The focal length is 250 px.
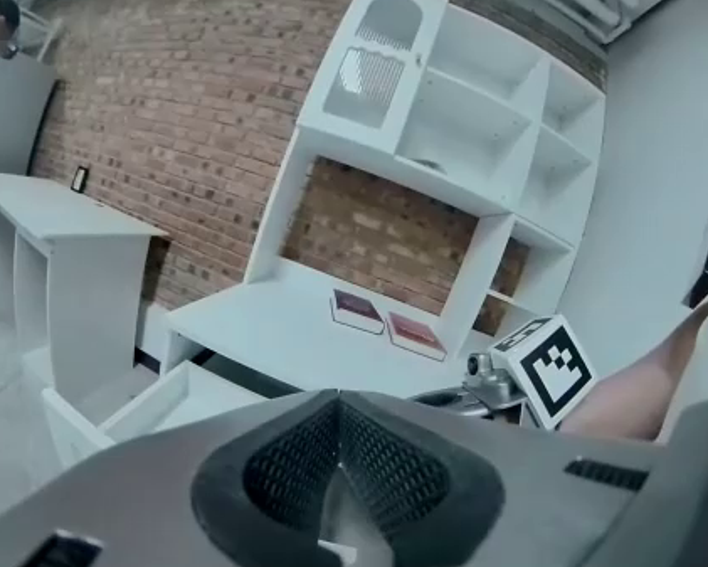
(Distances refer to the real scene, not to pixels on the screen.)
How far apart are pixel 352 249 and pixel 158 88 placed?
4.487ft

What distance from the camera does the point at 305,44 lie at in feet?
2.91

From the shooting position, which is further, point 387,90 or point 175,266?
point 175,266

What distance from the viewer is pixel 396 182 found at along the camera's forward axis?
0.99 meters

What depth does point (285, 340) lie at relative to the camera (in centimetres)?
54.0

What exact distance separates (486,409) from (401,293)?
35.81 inches

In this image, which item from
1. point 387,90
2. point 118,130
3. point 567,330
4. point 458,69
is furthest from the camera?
point 118,130

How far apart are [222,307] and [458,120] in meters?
1.05

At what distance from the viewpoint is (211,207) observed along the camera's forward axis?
40.61 inches

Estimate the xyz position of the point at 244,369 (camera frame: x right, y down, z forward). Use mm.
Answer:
(-307, 247, 667)

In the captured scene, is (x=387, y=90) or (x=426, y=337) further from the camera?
(x=426, y=337)

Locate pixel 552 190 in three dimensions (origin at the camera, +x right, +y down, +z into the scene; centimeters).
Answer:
(84.8, -38.0, 89.2)

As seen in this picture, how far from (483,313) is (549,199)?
570mm

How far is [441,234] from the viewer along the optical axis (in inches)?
40.58

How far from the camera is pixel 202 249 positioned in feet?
3.50

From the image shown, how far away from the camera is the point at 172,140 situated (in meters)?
0.97

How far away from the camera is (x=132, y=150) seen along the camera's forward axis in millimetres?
974

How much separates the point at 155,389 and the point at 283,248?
761 millimetres

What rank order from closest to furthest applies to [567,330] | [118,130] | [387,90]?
[567,330]
[387,90]
[118,130]

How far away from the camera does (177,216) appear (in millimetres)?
1038

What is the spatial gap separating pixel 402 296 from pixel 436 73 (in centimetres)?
84.6

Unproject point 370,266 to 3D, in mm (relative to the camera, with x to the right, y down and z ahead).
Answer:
(71, -70, 1060)

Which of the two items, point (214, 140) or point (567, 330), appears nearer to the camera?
point (567, 330)
